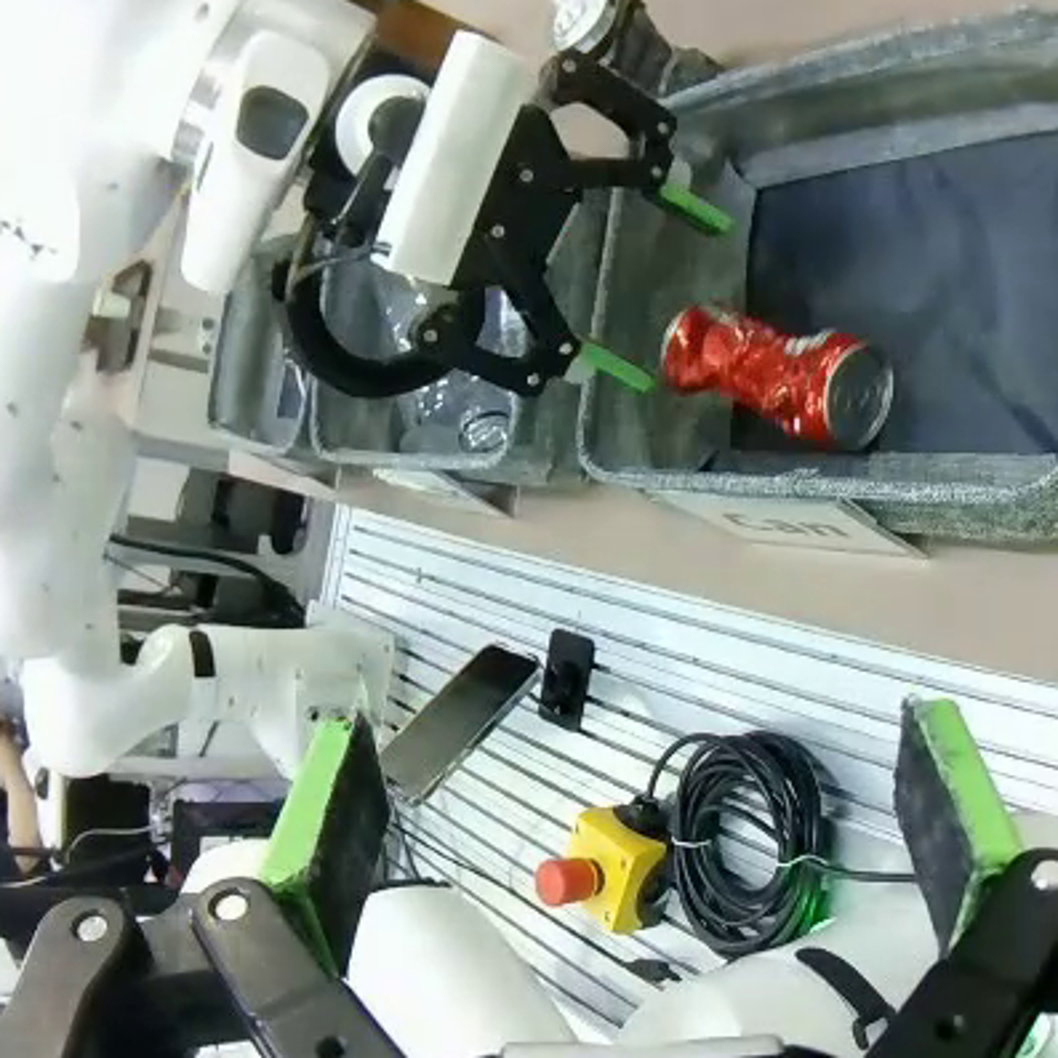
How broad is the red can? I need it in centimeters. Answer: ~4.6 cm
What does the red can measure lengthwise? I need it in centimeters. Answer: ~12.1 cm
Camera-to-red can range? I need it in centimeters. Answer: ~45.7 cm
Distance of the yellow stop button at pixel (608, 856) relative to the red can at pixel (779, 371)? I need it in centimeters. Answer: ~42.3 cm
